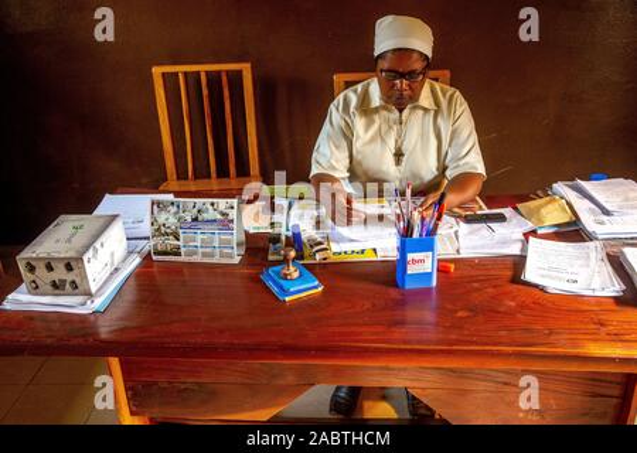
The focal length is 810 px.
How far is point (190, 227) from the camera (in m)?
2.04
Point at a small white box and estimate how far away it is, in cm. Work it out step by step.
Pixel: (74, 255)
Opposite edges: (24, 279), (123, 230)
Size in the image = √((123 − 24)² + (279 − 230)²) = 110 px
Real size ≈ 26.0 cm
Depth = focal length × real size / size in the image = 810 × 26.0 / 110 = 191.5 cm
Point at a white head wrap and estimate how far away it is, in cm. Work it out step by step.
Pixel: (402, 34)
Opposite edges: (375, 33), (432, 37)
Size in the image = √((432 − 375)² + (37 − 33)²) = 57 px
Real size ≈ 16.5 cm
Depth = focal length × real size / size in the image = 810 × 16.5 / 57 = 234.5 cm
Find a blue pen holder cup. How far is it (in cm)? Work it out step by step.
Pixel: (416, 262)
Opposite edges: (411, 288), (421, 238)
Size in the image = √((421 − 411)² + (288 − 238)²) = 51 px
Real size ≈ 11.8 cm
Depth = focal length × real size / size in the image = 810 × 11.8 / 51 = 187.4 cm
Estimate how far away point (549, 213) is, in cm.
221.5
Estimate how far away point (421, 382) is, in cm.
201.8
